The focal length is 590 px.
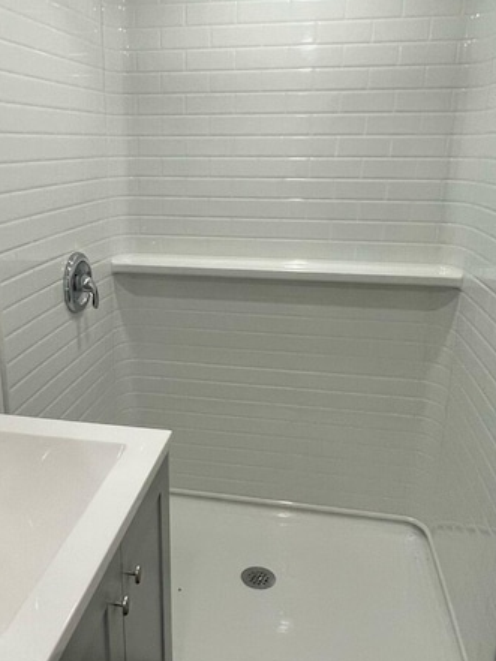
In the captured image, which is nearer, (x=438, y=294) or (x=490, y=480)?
(x=490, y=480)

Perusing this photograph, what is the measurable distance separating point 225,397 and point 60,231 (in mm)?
980

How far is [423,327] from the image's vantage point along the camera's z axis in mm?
2174

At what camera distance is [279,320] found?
2252 mm

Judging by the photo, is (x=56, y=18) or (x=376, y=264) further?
(x=376, y=264)

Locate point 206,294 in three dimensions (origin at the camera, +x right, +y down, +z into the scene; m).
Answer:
(-0.17, -0.14, 2.26)

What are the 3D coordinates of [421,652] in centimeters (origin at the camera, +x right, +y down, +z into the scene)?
(50, 94, 179)

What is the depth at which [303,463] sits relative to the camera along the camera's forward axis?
2.41 metres

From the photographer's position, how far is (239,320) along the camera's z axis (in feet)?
7.48

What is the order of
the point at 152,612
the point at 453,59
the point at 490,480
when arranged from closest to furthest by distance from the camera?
the point at 152,612
the point at 490,480
the point at 453,59

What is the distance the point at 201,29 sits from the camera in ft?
6.81

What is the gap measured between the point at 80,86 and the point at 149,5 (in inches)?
18.6

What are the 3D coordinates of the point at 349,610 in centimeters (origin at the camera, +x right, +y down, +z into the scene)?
(32, 90, 194)

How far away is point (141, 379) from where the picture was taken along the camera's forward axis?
240cm

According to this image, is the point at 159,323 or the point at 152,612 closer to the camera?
the point at 152,612

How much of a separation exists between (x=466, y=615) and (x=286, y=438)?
2.85 ft

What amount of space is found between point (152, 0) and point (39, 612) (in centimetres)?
202

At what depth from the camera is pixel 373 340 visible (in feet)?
7.30

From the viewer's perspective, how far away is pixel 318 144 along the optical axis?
214cm

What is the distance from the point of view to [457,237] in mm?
2088

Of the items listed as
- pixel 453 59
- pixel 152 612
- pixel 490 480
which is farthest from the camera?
pixel 453 59

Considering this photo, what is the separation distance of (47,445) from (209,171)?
4.40ft

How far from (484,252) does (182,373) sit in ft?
3.87
